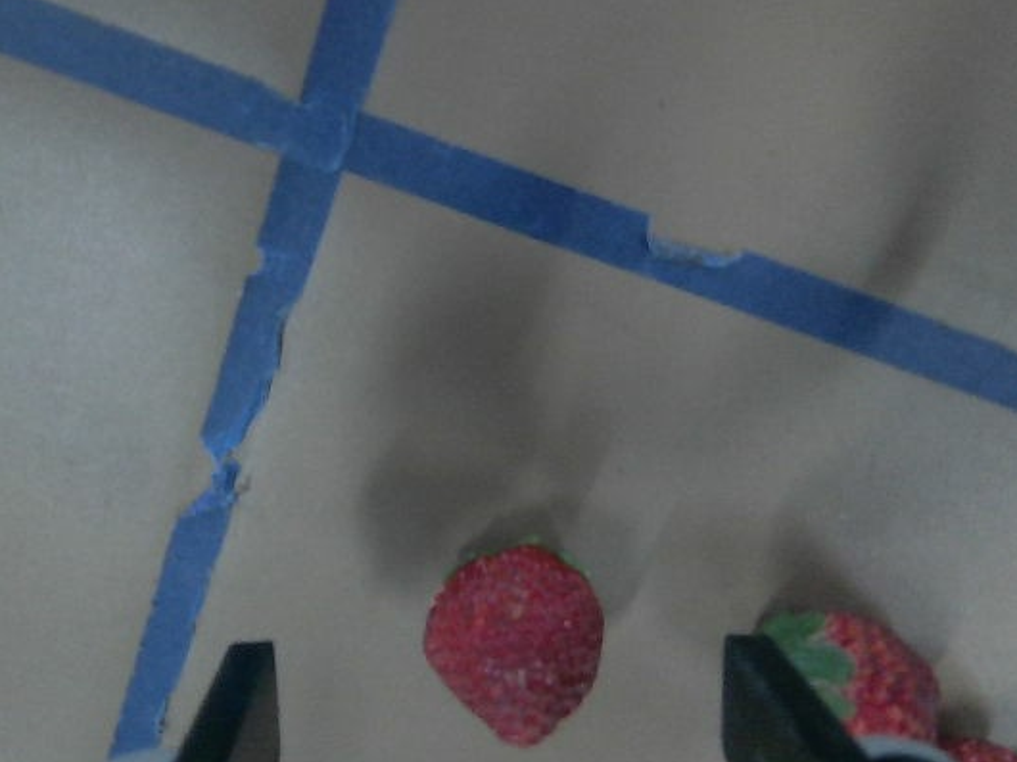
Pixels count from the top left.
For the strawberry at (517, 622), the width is 30 mm.
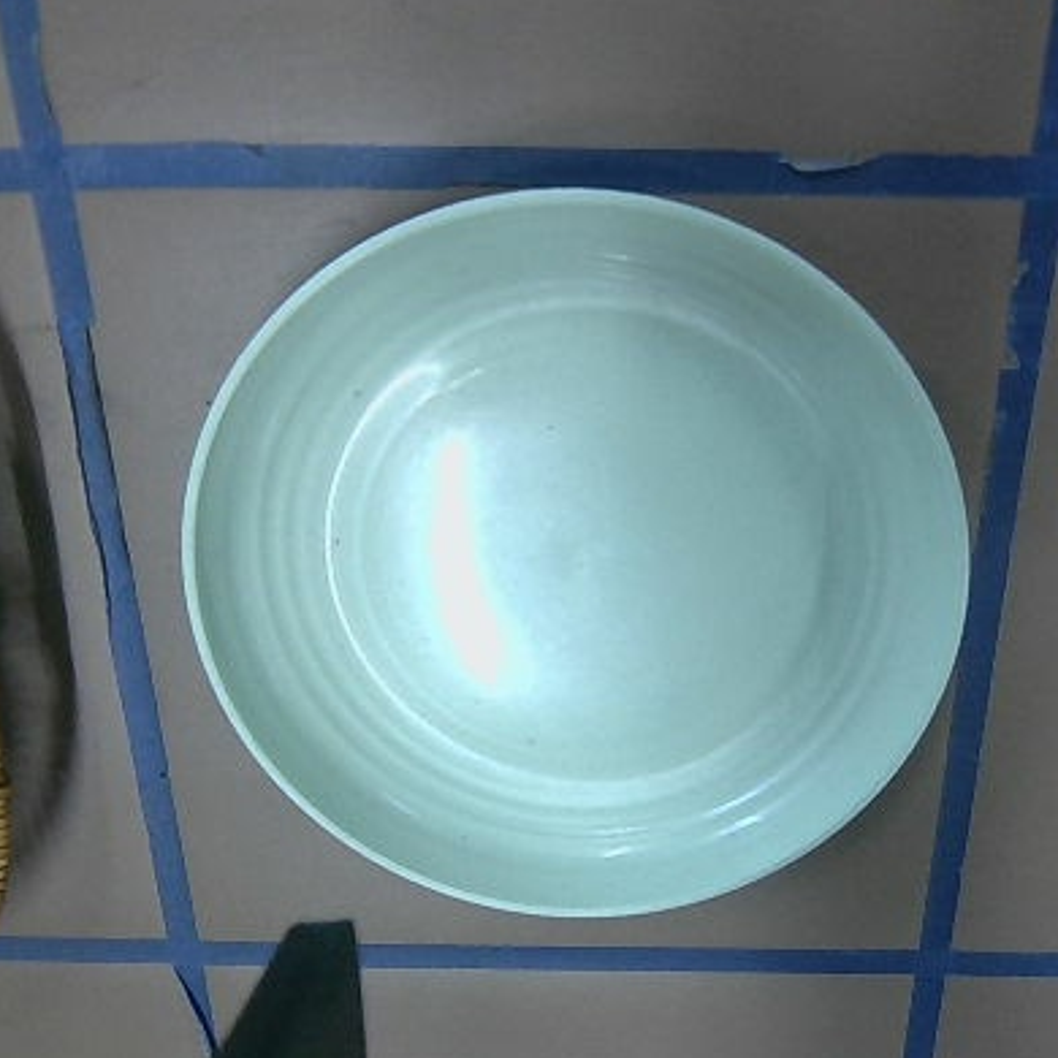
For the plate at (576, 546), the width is 193 mm.
